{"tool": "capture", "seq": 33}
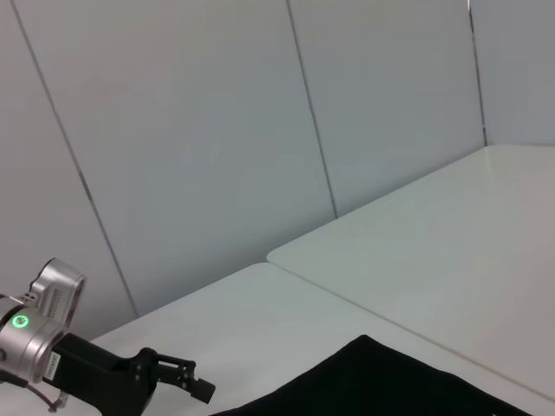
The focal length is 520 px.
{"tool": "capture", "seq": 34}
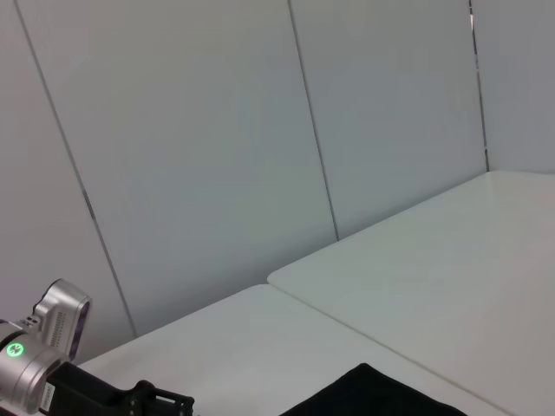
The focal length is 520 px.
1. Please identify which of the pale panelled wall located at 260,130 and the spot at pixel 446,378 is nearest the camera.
The spot at pixel 446,378.
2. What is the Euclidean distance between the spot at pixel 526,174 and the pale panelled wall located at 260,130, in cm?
55.7 cm.
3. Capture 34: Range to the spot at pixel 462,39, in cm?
102.2 cm.
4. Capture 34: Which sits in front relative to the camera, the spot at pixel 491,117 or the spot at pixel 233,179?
The spot at pixel 233,179.
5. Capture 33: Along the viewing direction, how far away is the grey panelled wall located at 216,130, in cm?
86.2 cm.
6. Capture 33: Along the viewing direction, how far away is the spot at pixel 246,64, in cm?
85.8 cm.
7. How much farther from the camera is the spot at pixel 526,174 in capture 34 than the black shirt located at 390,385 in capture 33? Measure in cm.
55.2 cm.
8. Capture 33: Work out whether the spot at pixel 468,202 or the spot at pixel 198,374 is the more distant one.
The spot at pixel 468,202.
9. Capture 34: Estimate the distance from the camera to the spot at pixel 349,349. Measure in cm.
63.3 cm.
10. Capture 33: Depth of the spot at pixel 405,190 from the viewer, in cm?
101.5 cm.
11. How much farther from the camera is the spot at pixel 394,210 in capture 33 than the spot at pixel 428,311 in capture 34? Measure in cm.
26.8 cm.
